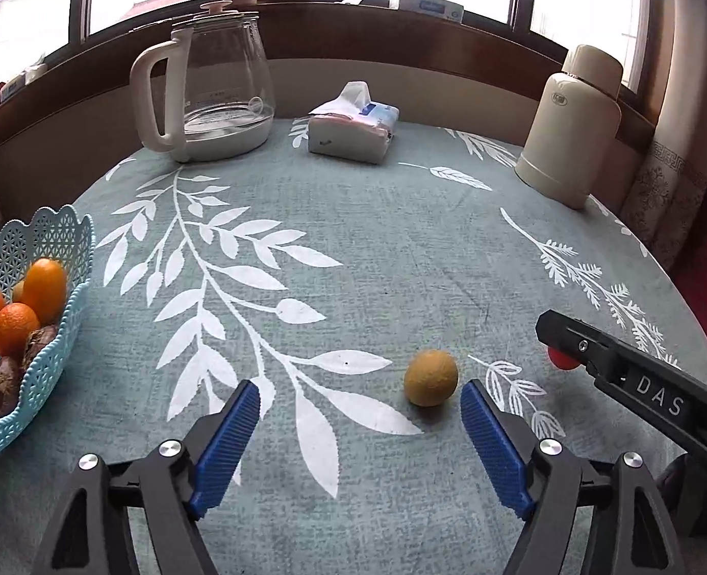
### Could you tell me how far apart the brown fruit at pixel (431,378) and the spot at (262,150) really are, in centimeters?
34.4 centimeters

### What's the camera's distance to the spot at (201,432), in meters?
Somewhere near 0.076 meters.

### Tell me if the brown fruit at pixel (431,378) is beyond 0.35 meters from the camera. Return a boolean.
False

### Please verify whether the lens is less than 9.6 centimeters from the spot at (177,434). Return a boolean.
False

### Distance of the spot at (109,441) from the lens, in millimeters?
Roughly 109 millimeters from the viewpoint.

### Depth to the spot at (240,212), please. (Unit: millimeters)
Estimated at 250 millimeters.

